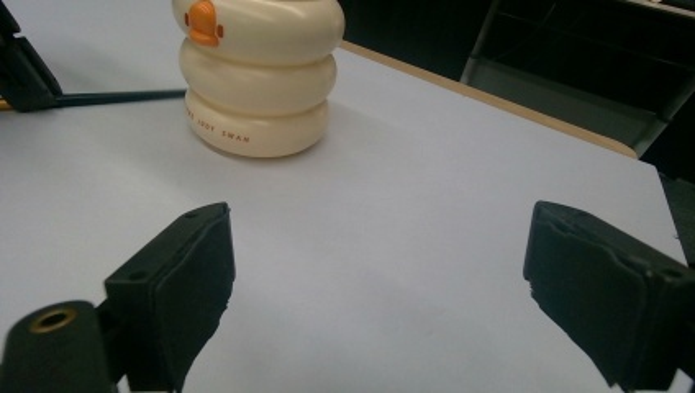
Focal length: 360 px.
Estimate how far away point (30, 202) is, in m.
0.184
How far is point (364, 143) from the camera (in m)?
0.290
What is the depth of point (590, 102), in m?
1.505
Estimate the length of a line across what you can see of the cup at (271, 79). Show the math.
Real size ≈ 9.3 cm
Edges: (186, 79), (335, 79)
Size in pixels = 335 − 186 = 149 px
